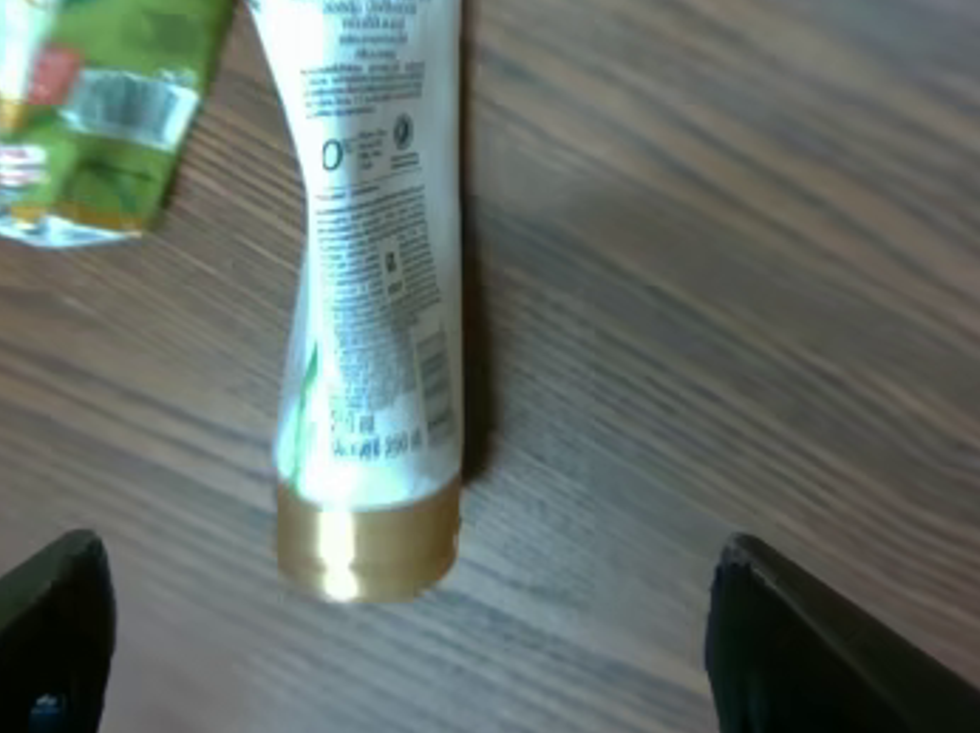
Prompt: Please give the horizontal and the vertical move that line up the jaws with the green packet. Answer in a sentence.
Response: Pointing the fingers straight at the green packet calls for a shift of 0.074m to the left and 0.030m up.

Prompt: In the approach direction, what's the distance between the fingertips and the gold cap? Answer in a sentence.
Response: For the fingertips to be even with the gold cap, the arm must advance 0.090m.

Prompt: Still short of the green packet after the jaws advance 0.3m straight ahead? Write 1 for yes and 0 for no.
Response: 0

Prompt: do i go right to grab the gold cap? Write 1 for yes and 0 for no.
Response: 0

